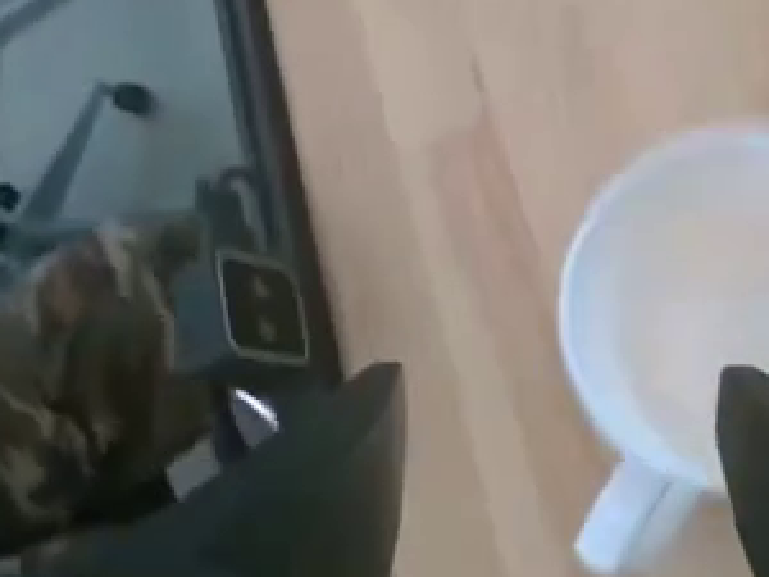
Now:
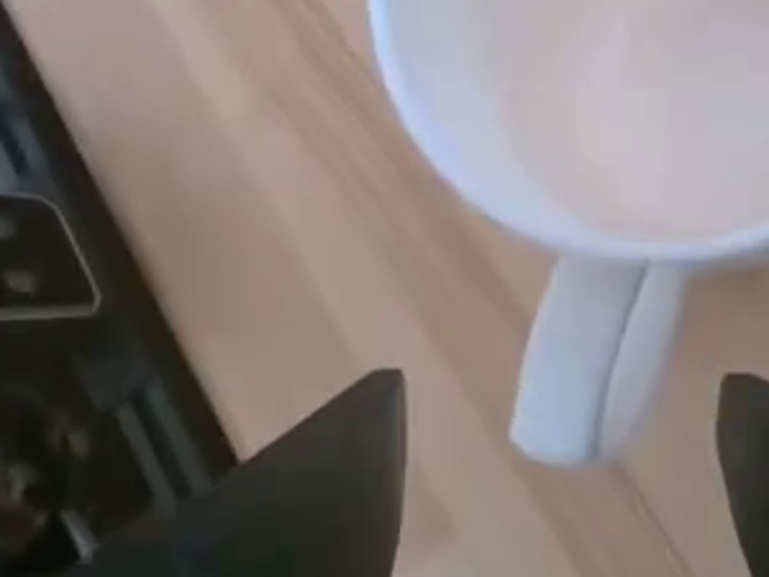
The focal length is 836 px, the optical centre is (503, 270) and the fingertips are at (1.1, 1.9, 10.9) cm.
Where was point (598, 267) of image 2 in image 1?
[645, 471]
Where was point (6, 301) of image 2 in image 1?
[257, 344]
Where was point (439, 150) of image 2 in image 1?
[576, 375]
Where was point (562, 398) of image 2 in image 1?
[609, 535]
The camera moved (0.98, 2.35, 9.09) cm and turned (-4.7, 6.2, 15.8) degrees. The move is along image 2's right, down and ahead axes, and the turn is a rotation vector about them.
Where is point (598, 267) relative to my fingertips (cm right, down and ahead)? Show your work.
Match in image 1: (645, 471)
Lens distortion: small
Without the rotation = (645, 471) rotated by (4.7, -6.2, -15.8) degrees = (591, 366)
Parallax in y = 366 - 267 = 99 px
Pixels from centre = 366 - 270 = 96 px
Depth = (focal length * move down - pixels from centre * move ahead) / parallax = (836 * 2.35 - 96 * 9.09) / 99 = (1964.6 - 872.64) / 99 = 1091.96 / 99 = 11.0 cm
Right of the camera = (x - centre x) * depth / focal length = (598 - 503) * 11.0 / 836 = 1.2 cm
Down from the camera = (y - centre y) * depth / focal length = (267 - 270) * 11.0 / 836 = 0.0 cm
From the fingertips = (right, down, depth) - fingertips = (1.2, 0.0, 11.0) - (1.1, 1.9, 10.9) = (0.1, -1.9, 0.1) cm
Between the fingers? maybe
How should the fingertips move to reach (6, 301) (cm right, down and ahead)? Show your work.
Match in image 1: (257, 344)
Lens distortion: small
Without the rotation = (257, 344) rotated by (4.7, -6.2, -15.8) degrees = (180, 356)
Parallax in x = 180 - 6 = 174 px
Pixels from centre = 180 - 503 = -323 px
Depth = (focal length * move right - pixels from centre * move ahead) / parallax = (836 * 0.98 - (-323) * 9.09) / 174 = (819.28 - (-2936.07)) / 174 = 3755.35 / 174 = 21.6 cm
Right of the camera ~ -13.0 cm
Down from the camera ~ 0.8 cm
From the fingertips = (right, down, depth) - fingertips = (-13.0, 0.8, 21.6) - (1.1, 1.9, 10.9) = (-14.1, -1.1, 10.7) cm
Between the fingers? no
